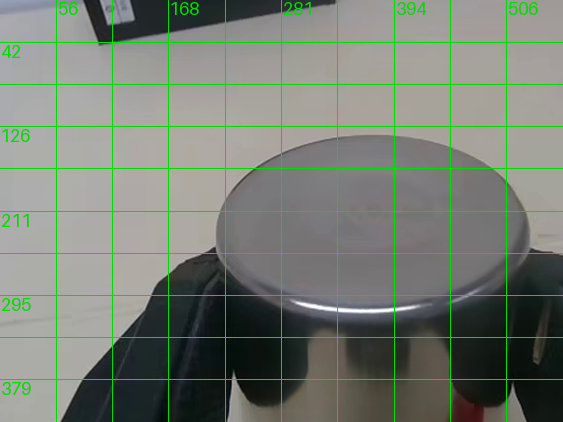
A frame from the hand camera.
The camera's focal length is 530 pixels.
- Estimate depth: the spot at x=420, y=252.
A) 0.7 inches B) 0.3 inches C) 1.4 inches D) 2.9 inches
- D
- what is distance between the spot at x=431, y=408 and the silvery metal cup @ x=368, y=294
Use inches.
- 0.8 inches.
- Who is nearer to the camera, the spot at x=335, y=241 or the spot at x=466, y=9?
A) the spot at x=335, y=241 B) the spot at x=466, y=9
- A
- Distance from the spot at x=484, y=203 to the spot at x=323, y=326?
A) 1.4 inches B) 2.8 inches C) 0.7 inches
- A
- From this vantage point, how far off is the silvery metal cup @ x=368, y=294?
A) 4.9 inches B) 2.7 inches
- B
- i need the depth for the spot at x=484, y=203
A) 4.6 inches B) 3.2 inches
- B
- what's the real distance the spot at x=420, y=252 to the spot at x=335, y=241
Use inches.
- 0.5 inches.
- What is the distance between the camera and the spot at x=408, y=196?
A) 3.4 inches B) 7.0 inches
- A
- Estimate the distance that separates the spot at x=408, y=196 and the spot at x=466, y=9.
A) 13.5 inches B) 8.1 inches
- A
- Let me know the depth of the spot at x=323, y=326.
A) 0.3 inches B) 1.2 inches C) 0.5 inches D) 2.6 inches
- D
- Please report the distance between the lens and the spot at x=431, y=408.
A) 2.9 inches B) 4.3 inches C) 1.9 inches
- A
